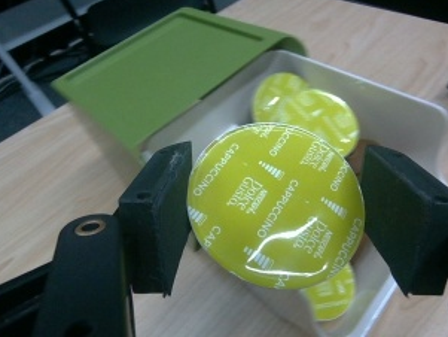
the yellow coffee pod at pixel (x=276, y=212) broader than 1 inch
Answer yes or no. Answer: Yes
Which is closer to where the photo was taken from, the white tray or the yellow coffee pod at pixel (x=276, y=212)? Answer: The yellow coffee pod
